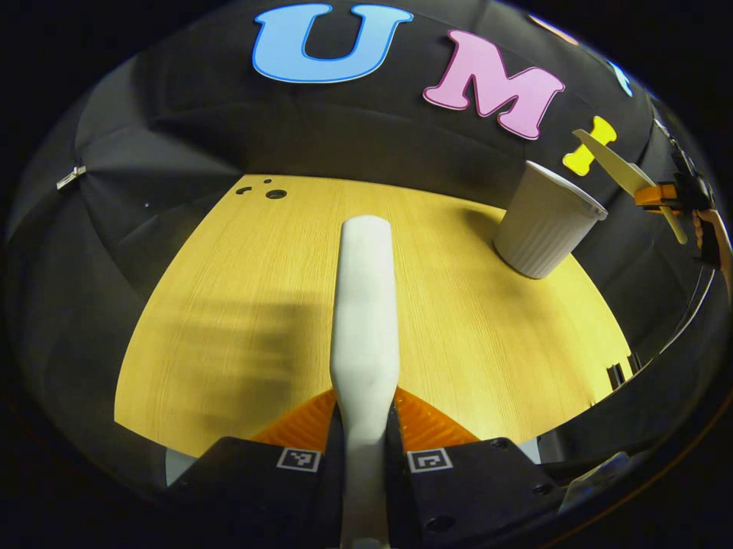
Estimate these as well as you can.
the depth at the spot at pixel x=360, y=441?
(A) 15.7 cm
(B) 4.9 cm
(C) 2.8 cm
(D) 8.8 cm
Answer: (D) 8.8 cm
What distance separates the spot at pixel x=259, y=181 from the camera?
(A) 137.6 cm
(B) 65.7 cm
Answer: (B) 65.7 cm
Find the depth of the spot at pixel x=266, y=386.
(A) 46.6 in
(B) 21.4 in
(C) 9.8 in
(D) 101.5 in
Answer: (C) 9.8 in
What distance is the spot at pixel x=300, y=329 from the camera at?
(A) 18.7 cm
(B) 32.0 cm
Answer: (B) 32.0 cm
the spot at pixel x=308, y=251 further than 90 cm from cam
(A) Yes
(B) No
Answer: (B) No
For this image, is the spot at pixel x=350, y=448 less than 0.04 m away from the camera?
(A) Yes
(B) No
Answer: (B) No
